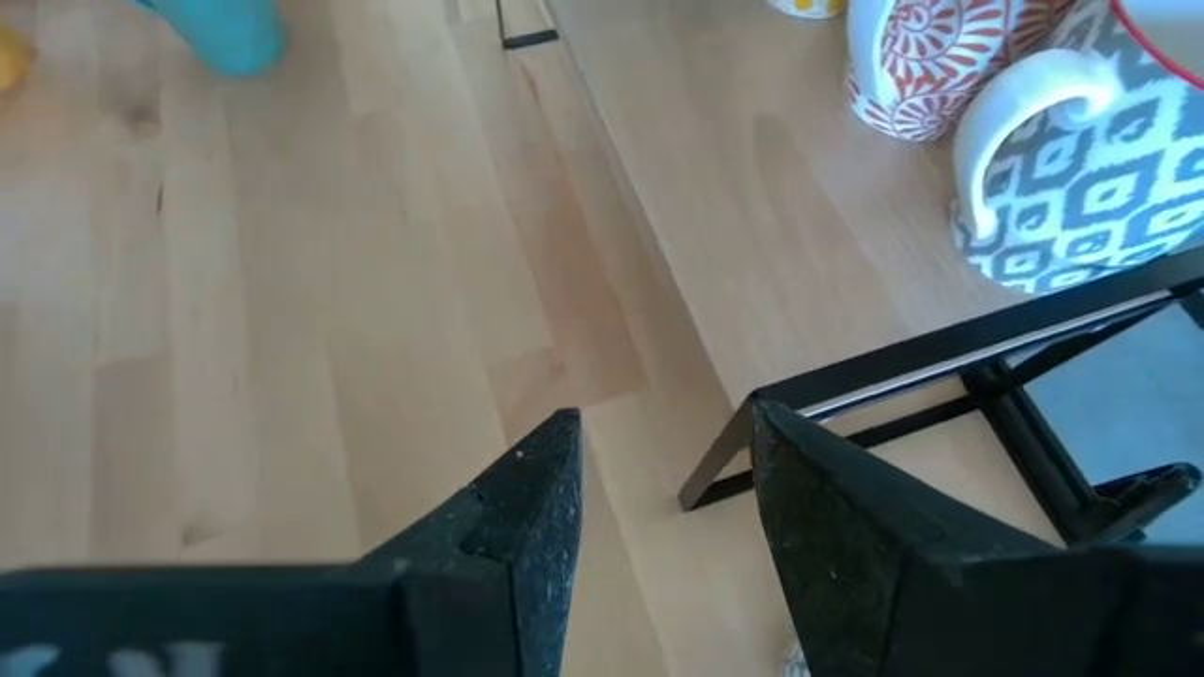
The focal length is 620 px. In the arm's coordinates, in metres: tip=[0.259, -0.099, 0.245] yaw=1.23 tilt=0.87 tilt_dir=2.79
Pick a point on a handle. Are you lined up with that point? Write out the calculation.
Handle: pixel (1063, 76)
Going straight down, the gripper lands at: (619, 601)
Error right in the picture ≈ 0.123 m
Error up in the picture ≈ 0.115 m
Picture right, in the arm's axes = (cos(yaw), sin(yaw)) = (cos(1.23), sin(1.23)) = (0.334, 0.942)
Picture up, in the arm's axes = (-sin(yaw), cos(yaw)) = (-0.942, 0.334)
Move = error right * picture right + error up * picture up = 0.123 * (0.334, 0.942) + 0.115 * (-0.942, 0.334) = (-0.067, 0.154) m
New position = tip + move = (0.259, -0.099) + (-0.067, 0.154) = (0.192, 0.055) m
Distance to move = sqrt((-0.067)^2 + 0.154^2) = 0.168 m
Lined up (within 0.02 m)? 0.168 >= 0.02, so no
